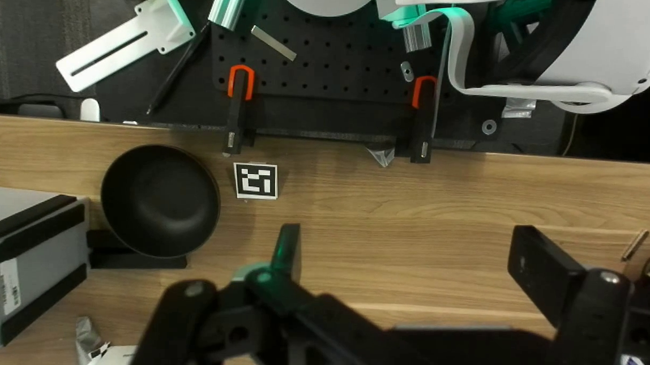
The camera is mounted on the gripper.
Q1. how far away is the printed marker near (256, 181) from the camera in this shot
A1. 61.7 cm

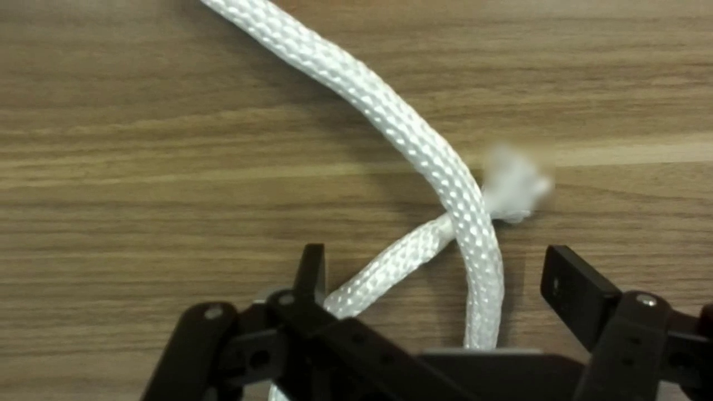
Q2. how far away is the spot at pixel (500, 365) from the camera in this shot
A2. 9.2 cm

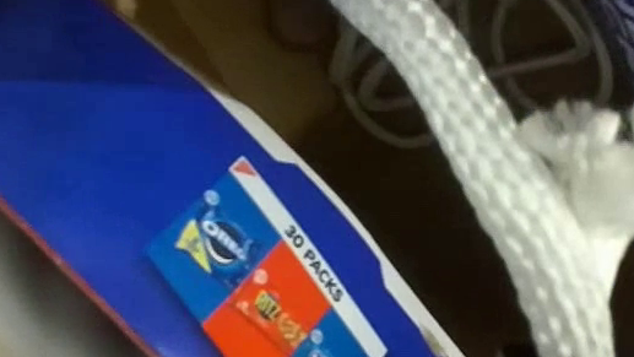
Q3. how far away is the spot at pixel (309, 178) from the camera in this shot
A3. 30.4 cm

